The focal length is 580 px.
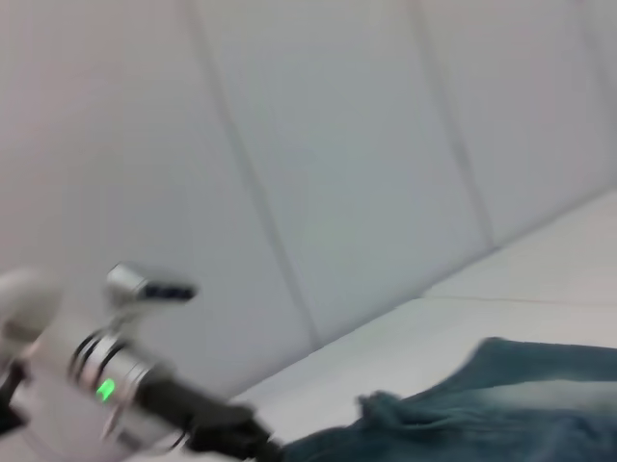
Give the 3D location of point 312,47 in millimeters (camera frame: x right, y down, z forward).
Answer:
(-3, -304, 964)

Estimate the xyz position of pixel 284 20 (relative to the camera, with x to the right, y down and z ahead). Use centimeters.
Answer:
(-4.8, -34.1, 94.6)

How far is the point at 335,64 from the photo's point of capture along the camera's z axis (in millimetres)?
978

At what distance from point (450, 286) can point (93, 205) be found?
1.894ft

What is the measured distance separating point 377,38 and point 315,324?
0.50 m

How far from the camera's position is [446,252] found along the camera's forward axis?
3.465 ft

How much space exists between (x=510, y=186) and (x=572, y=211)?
0.14 m

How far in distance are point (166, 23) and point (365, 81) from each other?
0.34 meters

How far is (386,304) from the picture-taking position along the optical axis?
100.8 centimetres

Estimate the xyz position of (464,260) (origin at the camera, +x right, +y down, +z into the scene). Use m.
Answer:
(0.274, 0.052, 1.070)

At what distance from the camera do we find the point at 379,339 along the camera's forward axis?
864 millimetres

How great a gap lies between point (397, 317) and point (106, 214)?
1.547 ft

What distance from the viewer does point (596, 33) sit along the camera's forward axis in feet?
3.87

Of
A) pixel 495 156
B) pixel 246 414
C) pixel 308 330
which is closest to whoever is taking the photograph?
pixel 246 414

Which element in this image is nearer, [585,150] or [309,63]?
[309,63]

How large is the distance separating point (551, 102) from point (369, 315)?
55.6 centimetres

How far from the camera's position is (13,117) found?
2.632ft

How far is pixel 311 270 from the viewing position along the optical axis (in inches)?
37.80

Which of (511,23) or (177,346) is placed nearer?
(177,346)

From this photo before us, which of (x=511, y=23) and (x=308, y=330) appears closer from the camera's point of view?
(x=308, y=330)

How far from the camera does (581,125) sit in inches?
45.93

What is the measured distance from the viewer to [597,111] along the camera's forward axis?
3.877ft

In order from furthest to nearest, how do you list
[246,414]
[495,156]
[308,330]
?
[495,156]
[308,330]
[246,414]
